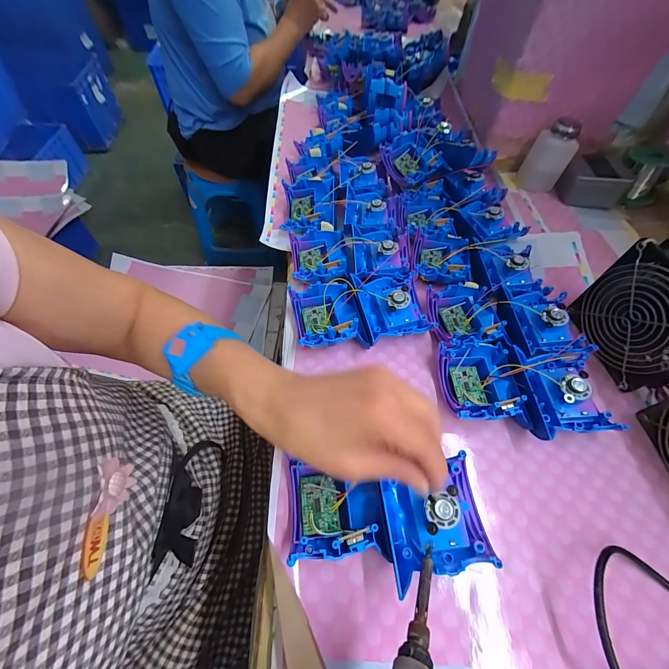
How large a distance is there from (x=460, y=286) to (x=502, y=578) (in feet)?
0.944

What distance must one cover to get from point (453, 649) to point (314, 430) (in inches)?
8.13

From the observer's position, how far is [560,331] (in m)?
0.347

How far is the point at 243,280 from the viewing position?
3.306 feet

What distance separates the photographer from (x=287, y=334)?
37.6 centimetres

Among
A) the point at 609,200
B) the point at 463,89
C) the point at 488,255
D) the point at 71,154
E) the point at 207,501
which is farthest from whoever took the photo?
the point at 71,154

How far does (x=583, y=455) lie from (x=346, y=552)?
25.2cm

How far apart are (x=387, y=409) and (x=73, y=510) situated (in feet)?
0.620

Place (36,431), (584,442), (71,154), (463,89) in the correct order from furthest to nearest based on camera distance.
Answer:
(71,154) > (463,89) > (584,442) > (36,431)

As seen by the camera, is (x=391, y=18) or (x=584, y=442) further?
(x=391, y=18)

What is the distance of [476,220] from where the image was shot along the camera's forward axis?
1.465 feet

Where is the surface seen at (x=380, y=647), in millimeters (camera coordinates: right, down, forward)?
(34, 230, 221)

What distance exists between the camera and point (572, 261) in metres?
0.442

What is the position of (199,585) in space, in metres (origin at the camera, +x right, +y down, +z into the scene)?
(-0.162, 0.300, 0.362)

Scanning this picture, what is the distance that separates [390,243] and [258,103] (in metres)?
0.827

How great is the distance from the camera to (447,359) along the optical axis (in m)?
0.328

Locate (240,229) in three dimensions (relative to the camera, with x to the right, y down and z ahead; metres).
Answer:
(-0.460, -0.514, 1.496)

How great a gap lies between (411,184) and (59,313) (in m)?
0.461

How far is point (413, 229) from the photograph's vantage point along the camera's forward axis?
17.18 inches

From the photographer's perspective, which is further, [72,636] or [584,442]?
[584,442]

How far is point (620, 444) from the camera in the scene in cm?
30.5

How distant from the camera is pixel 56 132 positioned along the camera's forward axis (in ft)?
5.039

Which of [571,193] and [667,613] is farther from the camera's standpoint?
[571,193]
